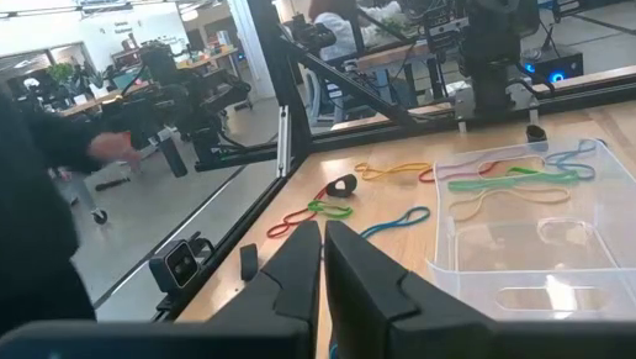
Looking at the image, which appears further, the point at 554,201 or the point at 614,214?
the point at 554,201

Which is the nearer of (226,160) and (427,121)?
(427,121)

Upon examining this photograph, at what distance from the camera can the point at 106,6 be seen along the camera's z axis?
4040 mm

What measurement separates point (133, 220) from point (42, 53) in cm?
239.1

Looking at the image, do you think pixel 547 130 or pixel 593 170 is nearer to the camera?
pixel 593 170

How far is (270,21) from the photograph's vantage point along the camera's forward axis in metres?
0.731

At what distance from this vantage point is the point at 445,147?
66.3 centimetres

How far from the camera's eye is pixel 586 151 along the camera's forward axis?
1.718 feet

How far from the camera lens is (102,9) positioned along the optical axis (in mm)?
4032

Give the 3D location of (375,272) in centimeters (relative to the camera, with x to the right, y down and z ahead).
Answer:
(1.0, 1.7, 7.4)

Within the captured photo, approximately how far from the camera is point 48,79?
10.249 feet

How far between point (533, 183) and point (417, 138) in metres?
0.276

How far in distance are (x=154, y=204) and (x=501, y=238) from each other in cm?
286.3

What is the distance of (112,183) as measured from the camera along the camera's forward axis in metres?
3.743

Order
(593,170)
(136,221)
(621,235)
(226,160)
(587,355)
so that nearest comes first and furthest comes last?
1. (587,355)
2. (621,235)
3. (593,170)
4. (226,160)
5. (136,221)

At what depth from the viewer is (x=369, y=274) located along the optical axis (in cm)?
7.3

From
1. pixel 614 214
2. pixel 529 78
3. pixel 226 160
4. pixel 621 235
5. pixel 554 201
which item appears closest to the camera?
pixel 621 235

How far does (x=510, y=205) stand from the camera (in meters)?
0.458

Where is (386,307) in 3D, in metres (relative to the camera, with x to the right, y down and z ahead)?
(0.010, 0.020, 0.063)

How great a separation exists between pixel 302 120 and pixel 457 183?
368 millimetres

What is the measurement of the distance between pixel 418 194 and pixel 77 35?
4.598m

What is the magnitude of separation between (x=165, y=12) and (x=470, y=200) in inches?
183.84

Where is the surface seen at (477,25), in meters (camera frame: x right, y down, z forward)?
(0.211, -0.205, 0.544)
